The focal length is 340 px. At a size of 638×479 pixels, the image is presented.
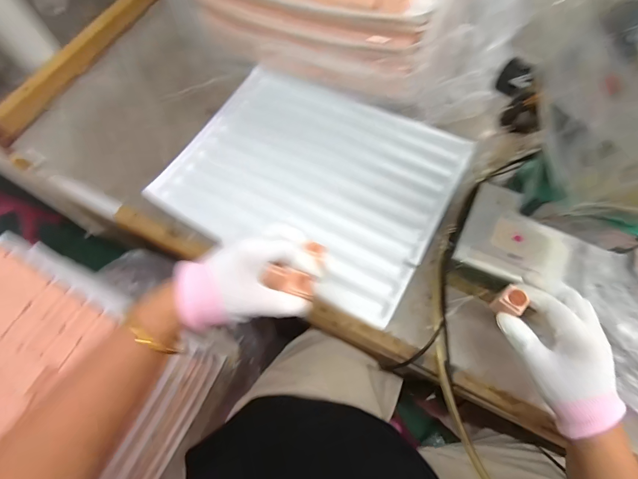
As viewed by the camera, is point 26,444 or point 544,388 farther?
point 544,388

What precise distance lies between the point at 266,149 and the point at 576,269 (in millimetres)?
457

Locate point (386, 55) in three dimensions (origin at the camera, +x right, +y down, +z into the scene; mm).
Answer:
(95, -259, 480)

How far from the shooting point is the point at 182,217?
493 mm

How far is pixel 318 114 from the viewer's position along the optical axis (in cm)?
54.9

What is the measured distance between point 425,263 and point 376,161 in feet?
0.596

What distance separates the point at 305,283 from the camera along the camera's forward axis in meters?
0.318

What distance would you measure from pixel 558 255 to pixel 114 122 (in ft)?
2.302

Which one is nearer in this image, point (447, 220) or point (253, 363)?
point (447, 220)

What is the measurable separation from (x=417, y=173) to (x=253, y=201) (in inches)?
10.04

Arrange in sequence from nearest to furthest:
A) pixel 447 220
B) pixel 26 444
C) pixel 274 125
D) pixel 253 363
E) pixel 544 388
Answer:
1. pixel 26 444
2. pixel 544 388
3. pixel 447 220
4. pixel 274 125
5. pixel 253 363

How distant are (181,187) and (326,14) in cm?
32.4

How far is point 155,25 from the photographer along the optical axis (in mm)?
634

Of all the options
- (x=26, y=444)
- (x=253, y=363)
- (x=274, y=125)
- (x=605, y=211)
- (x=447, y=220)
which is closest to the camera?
(x=26, y=444)

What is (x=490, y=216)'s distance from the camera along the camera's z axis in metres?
0.427

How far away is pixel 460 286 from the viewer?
45.5 centimetres

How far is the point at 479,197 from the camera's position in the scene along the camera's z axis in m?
0.450

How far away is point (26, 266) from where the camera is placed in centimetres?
44.5

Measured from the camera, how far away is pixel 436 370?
1.262 ft

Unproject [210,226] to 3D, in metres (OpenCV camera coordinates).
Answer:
(-0.158, -0.019, 0.496)

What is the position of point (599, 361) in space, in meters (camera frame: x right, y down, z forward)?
(0.249, 0.108, 0.301)

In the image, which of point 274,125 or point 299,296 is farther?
point 274,125

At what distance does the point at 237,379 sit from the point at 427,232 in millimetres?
429
